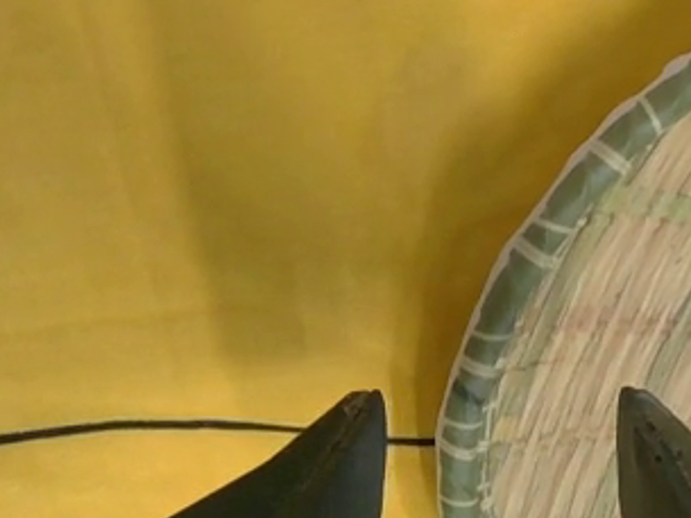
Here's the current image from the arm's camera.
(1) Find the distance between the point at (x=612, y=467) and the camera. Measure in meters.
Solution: 0.206
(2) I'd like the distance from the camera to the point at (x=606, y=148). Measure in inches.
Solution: 5.8
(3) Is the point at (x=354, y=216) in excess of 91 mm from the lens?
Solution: Yep.
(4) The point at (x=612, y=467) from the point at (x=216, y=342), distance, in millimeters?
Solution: 104
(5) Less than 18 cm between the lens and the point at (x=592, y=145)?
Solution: Yep.
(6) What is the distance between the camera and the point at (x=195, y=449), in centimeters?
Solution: 17.1
